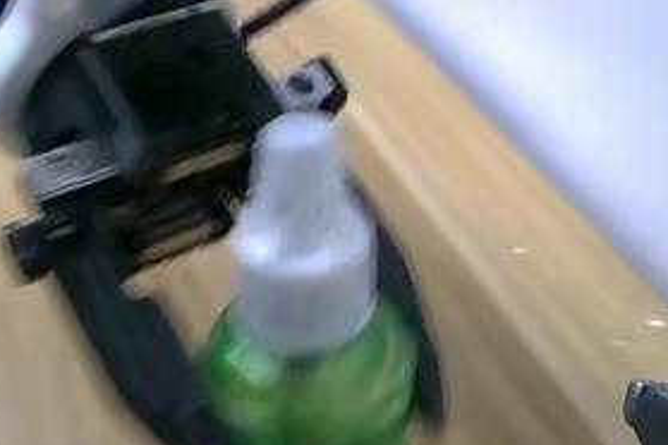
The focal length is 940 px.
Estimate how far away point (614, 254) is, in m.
0.384
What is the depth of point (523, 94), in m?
0.451
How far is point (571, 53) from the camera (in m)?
0.394
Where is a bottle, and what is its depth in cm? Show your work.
Location: (307, 364)
Opposite edges: (206, 345), (373, 285)
Apparent size = √((373 - 206)² + (345 - 285)²) = 177 px
Actual size ≈ 3.5 cm
Depth = focal length · actual size / apparent size = 940 · 3.5 / 177 = 18.6 cm
